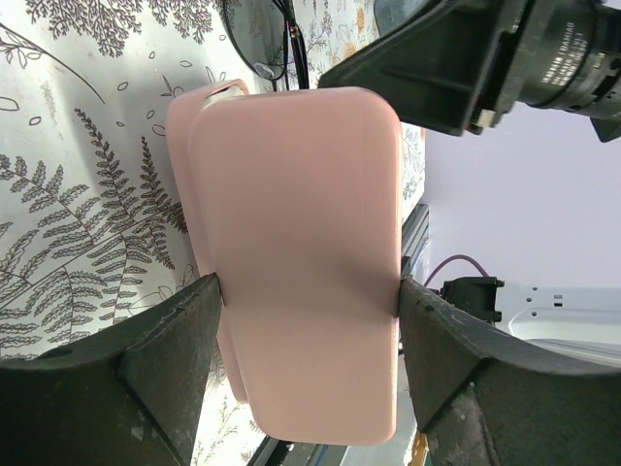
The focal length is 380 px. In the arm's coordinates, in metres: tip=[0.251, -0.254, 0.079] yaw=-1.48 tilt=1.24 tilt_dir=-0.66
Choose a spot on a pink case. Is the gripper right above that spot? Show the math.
Pink case: at (292, 215)
Where the gripper would land: (307, 285)
Offset right in the image ≈ -0.018 m
Offset up in the image ≈ 0.029 m
Image right, in the arm's axes = (cos(yaw), sin(yaw)) = (cos(-1.48), sin(-1.48)) = (0.091, -0.996)
Image up, in the arm's axes = (-sin(yaw), cos(yaw)) = (0.996, 0.091)
Move = offset right × image right + offset up × image up = -0.018 × (0.091, -0.996) + 0.029 × (0.996, 0.091) = (0.027, 0.021) m
Target = tip + move = (0.251, -0.254) + (0.027, 0.021) = (0.278, -0.233) m
Length of the move = √(0.027² + 0.021²) = 0.034 m
Lined up (within 0.02 m)? 0.034 ≥ 0.02, so no
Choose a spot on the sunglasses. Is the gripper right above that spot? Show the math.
Sunglasses: at (260, 40)
Where the gripper would land: (307, 285)
Offset right in the image ≈ 0.067 m (measured in the arm's xy plane; from this camera angle, the point appears left of the landing spot)
Offset up in the image ≈ 0.127 m
Image right, in the arm's axes = (cos(yaw), sin(yaw)) = (cos(-1.48), sin(-1.48)) = (0.091, -0.996)
Image up, in the arm's axes = (-sin(yaw), cos(yaw)) = (0.996, 0.091)
Move = offset right × image right + offset up × image up = 0.067 × (0.091, -0.996) + 0.127 × (0.996, 0.091) = (0.133, -0.055) m
Target = tip + move = (0.251, -0.254) + (0.133, -0.055) = (0.384, -0.309) m
Length of the move = √(0.133² + (-0.055)²) = 0.144 m
Lined up (within 0.02 m)? 0.144 ≥ 0.02, so no
